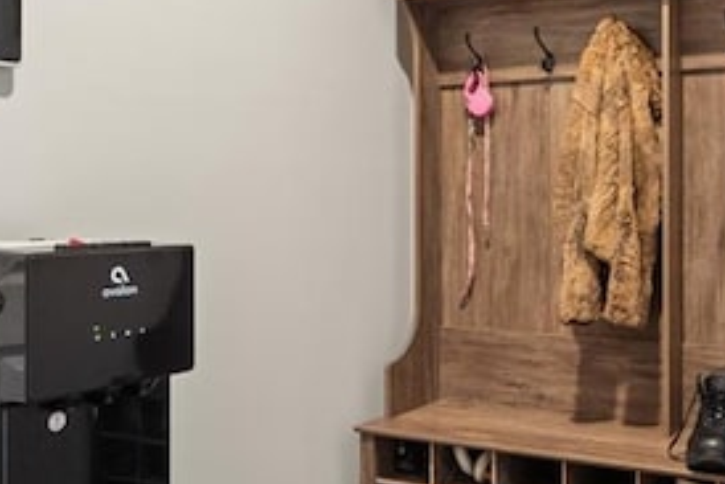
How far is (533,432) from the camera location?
7.63 ft

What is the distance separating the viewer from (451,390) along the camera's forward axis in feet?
9.00

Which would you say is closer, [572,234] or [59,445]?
[59,445]

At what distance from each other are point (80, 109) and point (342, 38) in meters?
0.88

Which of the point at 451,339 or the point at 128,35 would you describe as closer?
the point at 128,35

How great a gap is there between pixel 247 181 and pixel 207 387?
19.0 inches

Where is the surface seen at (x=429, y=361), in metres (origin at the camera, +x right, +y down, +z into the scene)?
(0.21, 0.35, 2.73)

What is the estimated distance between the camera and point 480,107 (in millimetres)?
2638

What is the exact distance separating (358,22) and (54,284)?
1.42 meters

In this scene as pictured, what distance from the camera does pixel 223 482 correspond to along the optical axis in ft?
7.15

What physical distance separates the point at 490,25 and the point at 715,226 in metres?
0.88

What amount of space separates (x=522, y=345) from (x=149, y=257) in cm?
134

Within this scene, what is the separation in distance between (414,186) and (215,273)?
78cm

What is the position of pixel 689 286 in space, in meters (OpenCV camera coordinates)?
(0.86, 0.12, 2.34)

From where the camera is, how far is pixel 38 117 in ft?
5.94

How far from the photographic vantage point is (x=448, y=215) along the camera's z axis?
2.75 metres

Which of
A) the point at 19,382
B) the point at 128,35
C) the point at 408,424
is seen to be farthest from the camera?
the point at 408,424

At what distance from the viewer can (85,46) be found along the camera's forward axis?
189 cm

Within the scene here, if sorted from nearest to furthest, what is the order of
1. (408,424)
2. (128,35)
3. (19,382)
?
(19,382) → (128,35) → (408,424)

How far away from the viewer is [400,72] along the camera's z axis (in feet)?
9.11

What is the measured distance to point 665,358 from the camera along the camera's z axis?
2.25 meters

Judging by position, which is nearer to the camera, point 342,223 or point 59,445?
point 59,445

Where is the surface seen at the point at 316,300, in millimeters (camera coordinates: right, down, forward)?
(-111, 152, 2461)
